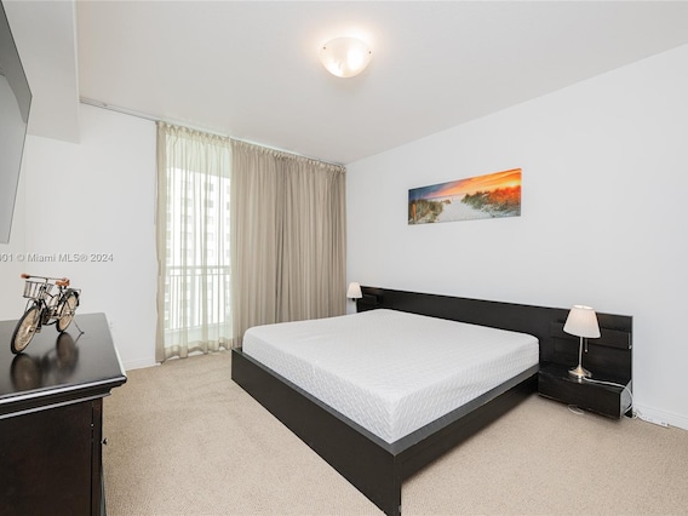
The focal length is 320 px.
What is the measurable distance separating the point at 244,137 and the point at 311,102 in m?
1.31

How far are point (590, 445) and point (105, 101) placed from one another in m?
4.81

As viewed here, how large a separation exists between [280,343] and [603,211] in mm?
2816

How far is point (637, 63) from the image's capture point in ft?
8.09

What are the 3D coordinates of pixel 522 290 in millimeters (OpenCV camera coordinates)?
(1723, 311, 3111)

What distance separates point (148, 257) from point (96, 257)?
17.5 inches

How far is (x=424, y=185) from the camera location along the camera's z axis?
3.98 meters

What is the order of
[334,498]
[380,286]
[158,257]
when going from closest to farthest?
[334,498]
[158,257]
[380,286]

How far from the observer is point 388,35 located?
2167 mm

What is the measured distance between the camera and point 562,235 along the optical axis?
9.40 feet

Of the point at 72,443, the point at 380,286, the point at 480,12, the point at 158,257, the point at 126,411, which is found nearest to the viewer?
the point at 72,443

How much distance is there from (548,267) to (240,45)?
3105 millimetres

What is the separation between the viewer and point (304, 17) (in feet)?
6.59

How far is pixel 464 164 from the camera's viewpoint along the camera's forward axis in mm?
3556

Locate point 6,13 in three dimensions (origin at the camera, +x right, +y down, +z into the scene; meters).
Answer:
(-1.56, -1.13, 1.50)

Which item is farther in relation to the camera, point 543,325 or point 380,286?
point 380,286

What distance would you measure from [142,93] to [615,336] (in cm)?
446

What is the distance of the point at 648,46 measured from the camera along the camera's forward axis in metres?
2.29

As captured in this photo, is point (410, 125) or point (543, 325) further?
point (410, 125)

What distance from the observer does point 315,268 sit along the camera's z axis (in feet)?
15.7

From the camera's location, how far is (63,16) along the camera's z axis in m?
1.56

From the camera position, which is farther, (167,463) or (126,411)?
(126,411)

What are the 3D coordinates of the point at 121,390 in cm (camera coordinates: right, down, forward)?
(-192, 114, 279)
